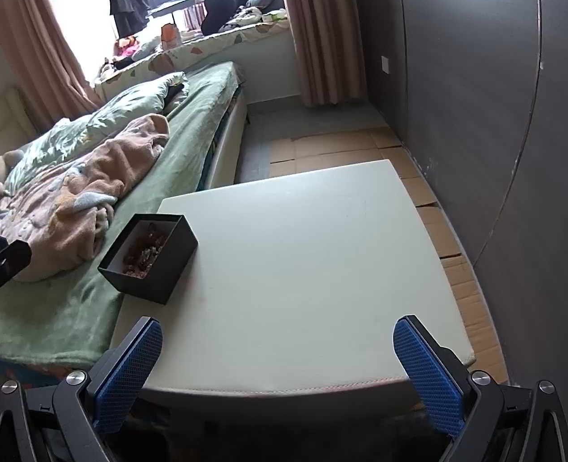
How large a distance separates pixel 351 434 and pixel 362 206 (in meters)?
0.531

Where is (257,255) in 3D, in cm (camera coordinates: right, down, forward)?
(-3.5, 3.4, 37.2)

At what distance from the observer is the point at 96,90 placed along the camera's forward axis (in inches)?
61.28

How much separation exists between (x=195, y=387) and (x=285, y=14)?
6.193 feet

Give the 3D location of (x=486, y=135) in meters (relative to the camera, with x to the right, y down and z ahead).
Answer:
(0.541, -0.259, 0.563)

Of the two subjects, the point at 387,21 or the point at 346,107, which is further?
the point at 346,107

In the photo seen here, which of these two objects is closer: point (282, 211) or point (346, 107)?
point (282, 211)

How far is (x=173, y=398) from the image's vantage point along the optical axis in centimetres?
26.6

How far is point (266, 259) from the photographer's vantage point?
1.198 ft

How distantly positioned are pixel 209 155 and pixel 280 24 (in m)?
1.135

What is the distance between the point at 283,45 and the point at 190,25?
1121 millimetres

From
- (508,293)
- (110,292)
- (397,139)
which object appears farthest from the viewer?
(397,139)

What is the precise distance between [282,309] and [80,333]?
31.9cm

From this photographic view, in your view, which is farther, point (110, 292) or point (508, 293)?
point (508, 293)

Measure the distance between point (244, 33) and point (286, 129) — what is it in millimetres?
711

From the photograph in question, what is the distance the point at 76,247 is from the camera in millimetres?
416

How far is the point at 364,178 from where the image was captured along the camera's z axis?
0.440 meters

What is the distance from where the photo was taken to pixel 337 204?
1.346ft

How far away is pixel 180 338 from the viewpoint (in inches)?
11.78

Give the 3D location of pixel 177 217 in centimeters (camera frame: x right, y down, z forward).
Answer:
(-15.1, -2.0, 37.4)

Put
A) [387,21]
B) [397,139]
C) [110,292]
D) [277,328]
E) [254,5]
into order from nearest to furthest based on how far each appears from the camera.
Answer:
[277,328] → [110,292] → [387,21] → [397,139] → [254,5]

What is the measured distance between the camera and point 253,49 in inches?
59.10

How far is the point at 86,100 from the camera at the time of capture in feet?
4.956
